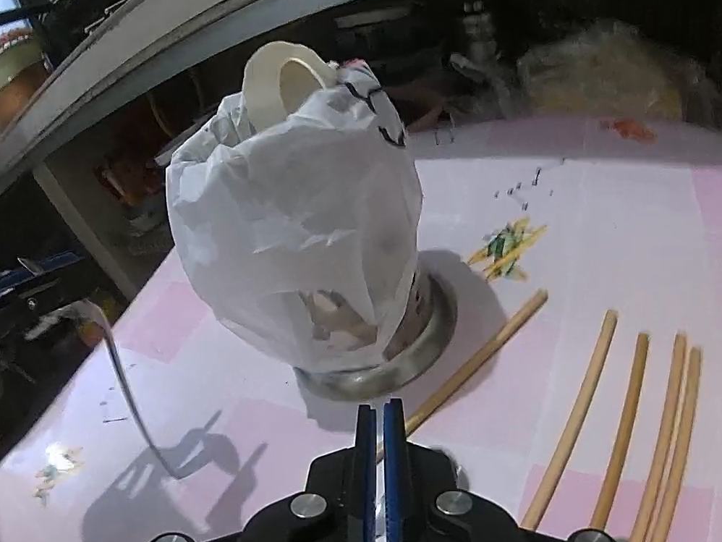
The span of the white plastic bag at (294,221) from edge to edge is 115 millimeters.
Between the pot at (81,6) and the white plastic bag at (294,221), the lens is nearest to the white plastic bag.
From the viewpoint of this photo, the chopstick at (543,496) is 188 millimeters away.
